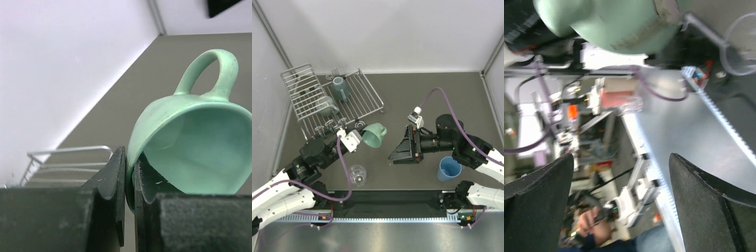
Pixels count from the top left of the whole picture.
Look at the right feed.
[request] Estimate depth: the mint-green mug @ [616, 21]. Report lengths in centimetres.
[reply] 10 centimetres
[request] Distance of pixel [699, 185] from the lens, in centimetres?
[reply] 9 centimetres
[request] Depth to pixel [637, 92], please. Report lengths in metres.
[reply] 0.88 metres
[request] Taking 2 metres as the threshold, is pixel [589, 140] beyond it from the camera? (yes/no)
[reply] yes
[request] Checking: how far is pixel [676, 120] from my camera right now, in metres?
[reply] 0.63 metres
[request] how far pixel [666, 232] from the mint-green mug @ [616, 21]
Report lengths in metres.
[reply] 0.82 metres
